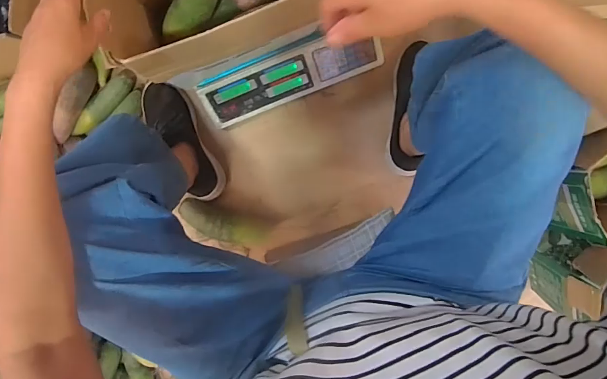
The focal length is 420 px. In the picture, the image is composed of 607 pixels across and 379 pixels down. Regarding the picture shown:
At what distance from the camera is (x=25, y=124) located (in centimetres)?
25.6

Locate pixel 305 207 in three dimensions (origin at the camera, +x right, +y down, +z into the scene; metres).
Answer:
(0.003, 0.035, 0.783)

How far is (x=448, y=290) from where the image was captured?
418mm

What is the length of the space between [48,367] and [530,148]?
0.410m

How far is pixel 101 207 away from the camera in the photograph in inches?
13.88

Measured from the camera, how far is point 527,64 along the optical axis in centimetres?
29.2

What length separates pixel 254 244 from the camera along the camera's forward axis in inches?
30.88

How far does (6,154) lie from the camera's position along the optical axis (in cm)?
25.2

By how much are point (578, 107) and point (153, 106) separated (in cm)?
66.8

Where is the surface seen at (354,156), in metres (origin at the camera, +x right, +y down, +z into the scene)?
(0.095, -0.062, 0.774)

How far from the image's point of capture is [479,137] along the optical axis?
1.147 feet

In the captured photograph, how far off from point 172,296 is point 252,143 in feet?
1.440

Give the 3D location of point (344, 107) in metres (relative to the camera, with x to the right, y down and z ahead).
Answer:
(0.076, -0.150, 0.750)

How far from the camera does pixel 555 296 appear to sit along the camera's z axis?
658mm

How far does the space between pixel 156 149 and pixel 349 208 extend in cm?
37.9

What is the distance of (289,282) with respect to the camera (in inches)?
19.22
